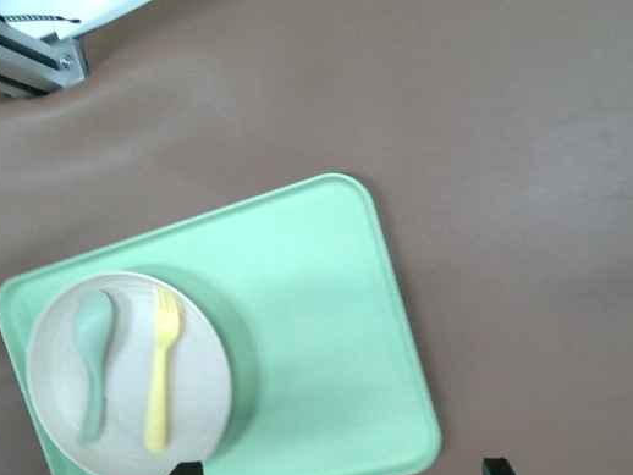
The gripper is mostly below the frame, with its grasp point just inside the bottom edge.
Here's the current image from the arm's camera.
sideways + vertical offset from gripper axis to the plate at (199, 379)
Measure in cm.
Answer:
left: 14.7 cm; down: 4.7 cm
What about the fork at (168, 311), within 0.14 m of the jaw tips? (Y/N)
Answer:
N
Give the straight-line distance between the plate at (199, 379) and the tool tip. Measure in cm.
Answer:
30.5 cm
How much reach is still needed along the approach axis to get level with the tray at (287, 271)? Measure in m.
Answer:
0.254 m
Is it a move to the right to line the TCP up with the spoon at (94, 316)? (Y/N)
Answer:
N
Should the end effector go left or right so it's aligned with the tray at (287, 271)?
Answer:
left
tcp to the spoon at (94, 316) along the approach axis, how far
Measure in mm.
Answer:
254 mm
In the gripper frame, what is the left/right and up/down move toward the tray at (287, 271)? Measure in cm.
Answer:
left: 6.3 cm; up: 5.1 cm
